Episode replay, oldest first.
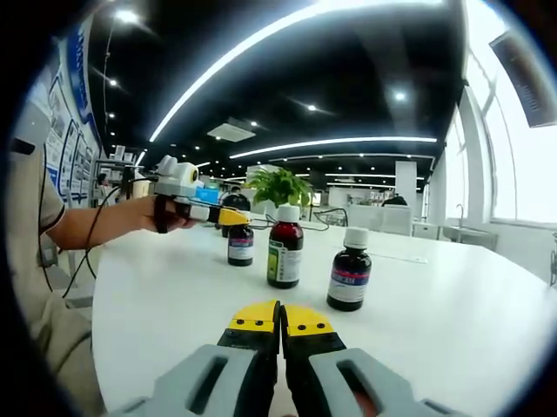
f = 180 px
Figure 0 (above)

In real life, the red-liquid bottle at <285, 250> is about 12 centimetres long.
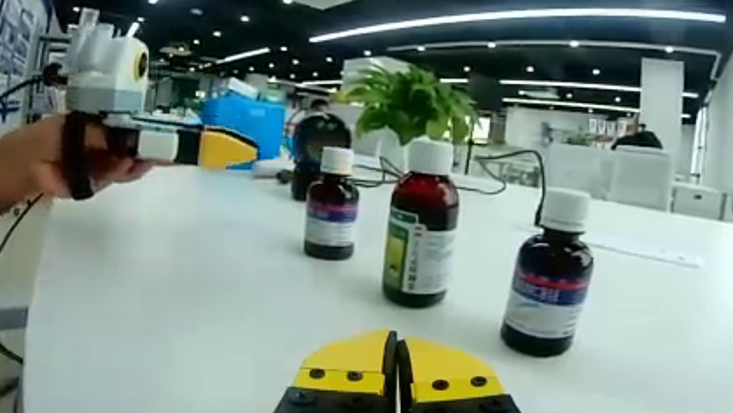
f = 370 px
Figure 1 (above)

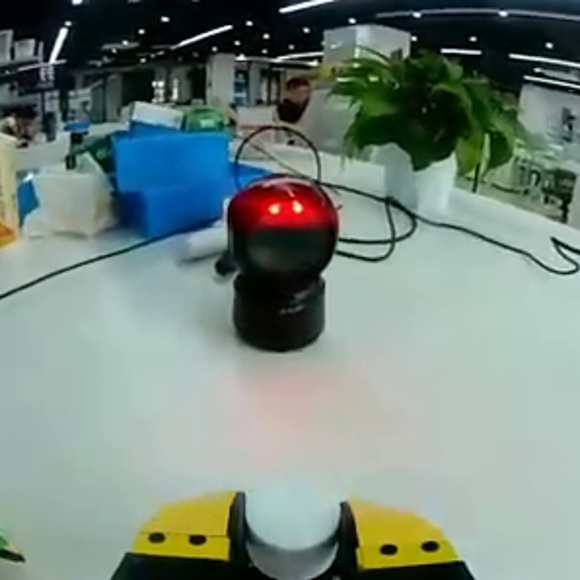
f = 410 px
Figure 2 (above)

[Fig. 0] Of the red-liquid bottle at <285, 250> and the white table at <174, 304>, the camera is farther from the red-liquid bottle.
